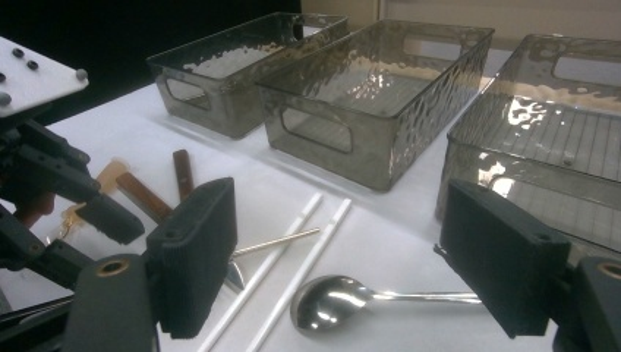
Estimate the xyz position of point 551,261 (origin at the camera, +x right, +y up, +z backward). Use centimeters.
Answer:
(5.0, -1.8, -6.6)

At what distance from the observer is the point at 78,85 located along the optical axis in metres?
0.18

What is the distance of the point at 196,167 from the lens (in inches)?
13.50

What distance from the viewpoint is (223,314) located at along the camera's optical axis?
210mm

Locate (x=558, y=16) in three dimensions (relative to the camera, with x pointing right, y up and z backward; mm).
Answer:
(906, 582, -1153)

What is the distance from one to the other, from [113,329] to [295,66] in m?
0.34

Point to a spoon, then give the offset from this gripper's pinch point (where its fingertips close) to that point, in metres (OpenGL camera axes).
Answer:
(330, 302), offset (0.004, -0.074, -0.090)

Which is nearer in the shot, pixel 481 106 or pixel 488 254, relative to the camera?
pixel 488 254

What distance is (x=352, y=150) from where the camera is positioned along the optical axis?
10.96 inches

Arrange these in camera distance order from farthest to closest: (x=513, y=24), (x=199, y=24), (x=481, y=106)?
(x=513, y=24) > (x=199, y=24) > (x=481, y=106)

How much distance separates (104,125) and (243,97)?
225 mm

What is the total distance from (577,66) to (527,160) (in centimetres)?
26.3

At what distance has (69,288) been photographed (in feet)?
0.63

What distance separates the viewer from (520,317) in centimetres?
7.1

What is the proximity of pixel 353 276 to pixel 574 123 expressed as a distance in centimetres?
31.5

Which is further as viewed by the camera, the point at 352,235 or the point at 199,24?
the point at 199,24

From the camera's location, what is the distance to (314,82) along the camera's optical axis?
1.274 ft

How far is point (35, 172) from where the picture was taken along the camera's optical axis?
0.643ft
